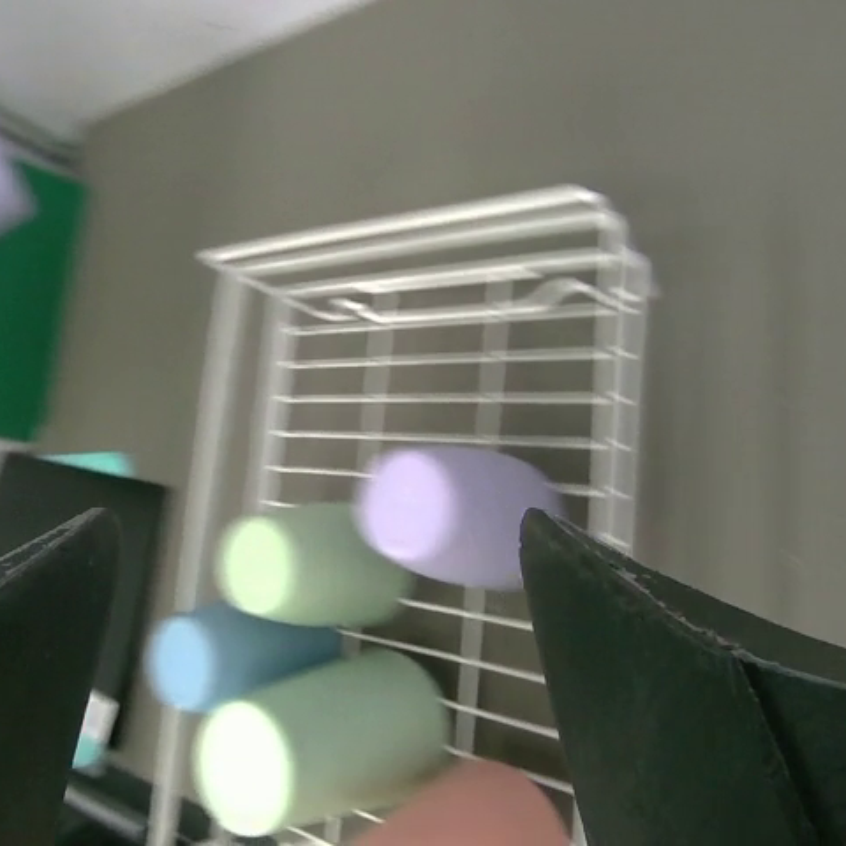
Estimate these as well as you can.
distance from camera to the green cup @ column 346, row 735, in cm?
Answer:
I'd estimate 34.0 centimetres.
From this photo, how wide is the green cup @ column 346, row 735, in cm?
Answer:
Maybe 6.9 centimetres.
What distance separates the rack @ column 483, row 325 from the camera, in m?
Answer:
Close to 0.485 metres.
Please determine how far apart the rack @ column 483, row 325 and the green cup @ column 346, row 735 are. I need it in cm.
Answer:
Straight line: 28.5 centimetres.
